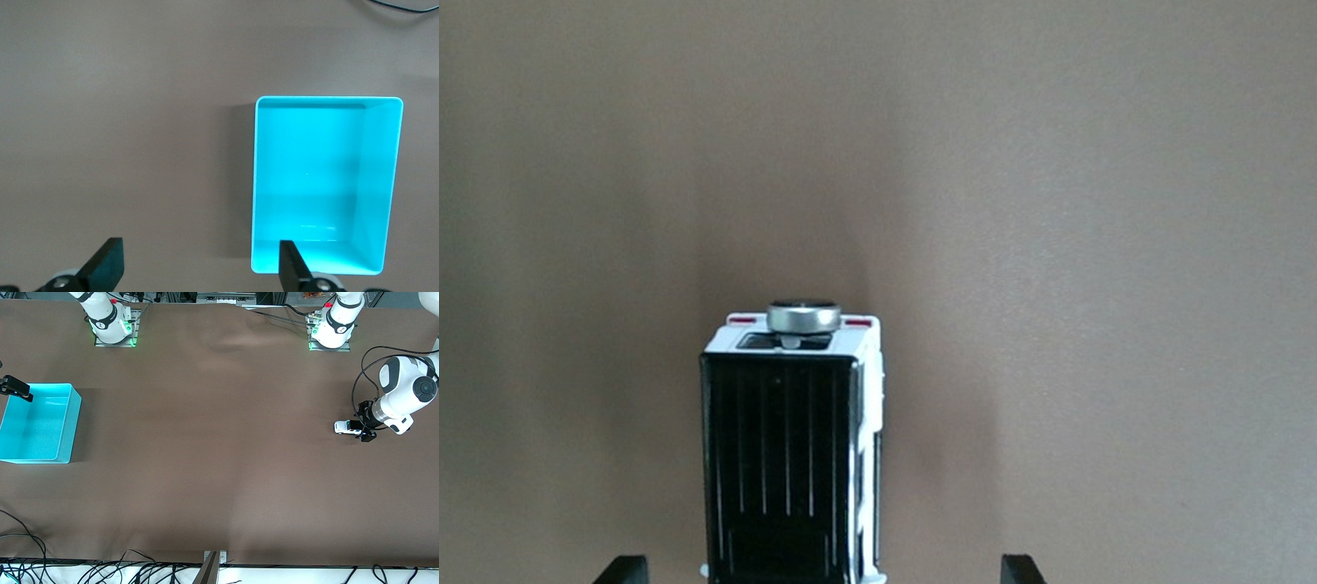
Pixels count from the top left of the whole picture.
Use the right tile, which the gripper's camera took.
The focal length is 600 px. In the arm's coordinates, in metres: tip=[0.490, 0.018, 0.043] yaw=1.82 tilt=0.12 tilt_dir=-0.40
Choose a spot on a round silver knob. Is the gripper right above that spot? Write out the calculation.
Round silver knob: at (804, 320)
Spot straight below the gripper: (825, 567)
Offset right in the image ~ -0.006 m
Offset up in the image ~ 0.067 m
Image right, in the arm's axes = (cos(yaw), sin(yaw)) = (cos(1.82), sin(1.82)) = (-0.247, 0.969)
Image up, in the arm's axes = (-sin(yaw), cos(yaw)) = (-0.969, -0.247)
Move = offset right * image right + offset up * image up = -0.006 * (-0.247, 0.969) + 0.067 * (-0.969, -0.247) = (-0.063, -0.022) m
Goal = tip + move = (0.490, 0.018) + (-0.063, -0.022) = (0.427, -0.004) m
Distance to move = sqrt((-0.063)**2 + (-0.022)**2) = 0.067 m
Lined up (within 0.02 m)? 0.067 >= 0.02, so no
